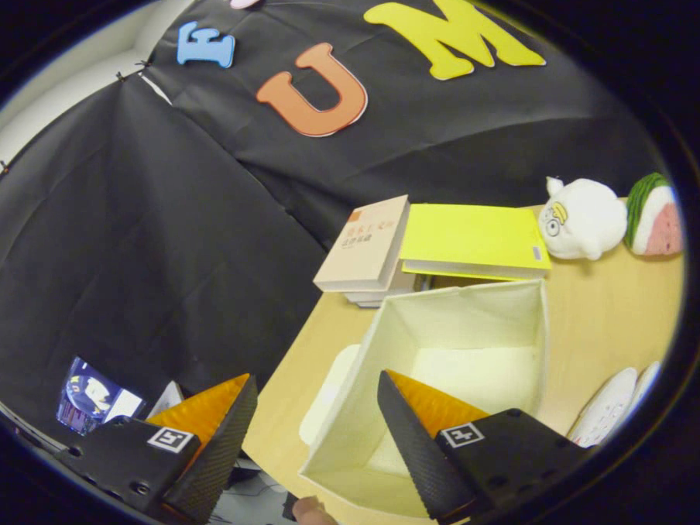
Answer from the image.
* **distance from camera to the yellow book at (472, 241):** 41.2 centimeters
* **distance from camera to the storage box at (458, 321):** 30.8 centimeters
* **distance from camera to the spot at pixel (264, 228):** 88.3 centimeters
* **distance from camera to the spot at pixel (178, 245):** 72.9 centimeters
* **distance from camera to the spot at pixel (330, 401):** 39.7 centimeters
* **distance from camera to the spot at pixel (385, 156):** 62.6 centimeters
